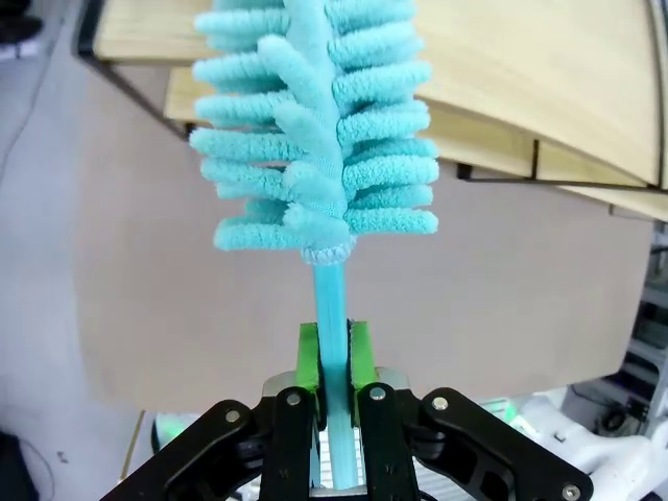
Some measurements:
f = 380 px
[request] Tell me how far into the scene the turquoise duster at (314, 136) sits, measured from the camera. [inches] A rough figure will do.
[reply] approx. 4 in
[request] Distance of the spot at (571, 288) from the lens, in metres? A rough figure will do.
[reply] approx. 0.67 m
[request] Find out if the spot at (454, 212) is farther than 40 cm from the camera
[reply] yes
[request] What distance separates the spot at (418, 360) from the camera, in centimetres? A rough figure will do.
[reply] approx. 60 cm
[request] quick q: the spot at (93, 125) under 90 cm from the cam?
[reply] yes
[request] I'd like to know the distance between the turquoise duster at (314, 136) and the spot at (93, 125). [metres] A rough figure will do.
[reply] approx. 0.48 m
